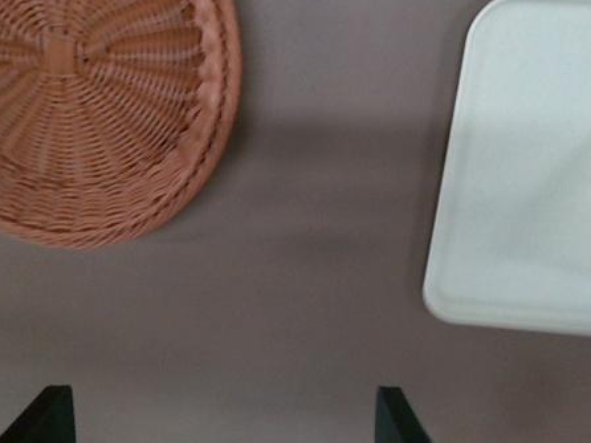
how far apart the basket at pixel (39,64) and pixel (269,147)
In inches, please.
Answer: That's roughly 7.7 in.
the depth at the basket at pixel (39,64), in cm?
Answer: The basket at pixel (39,64) sits about 39.9 cm away.
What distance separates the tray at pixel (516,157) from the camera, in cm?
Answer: Roughly 41.5 cm from the viewpoint.
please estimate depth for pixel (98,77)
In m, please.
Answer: The camera is 0.399 m from pixel (98,77).
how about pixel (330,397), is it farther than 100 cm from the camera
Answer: No.
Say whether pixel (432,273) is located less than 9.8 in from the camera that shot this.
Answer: No.
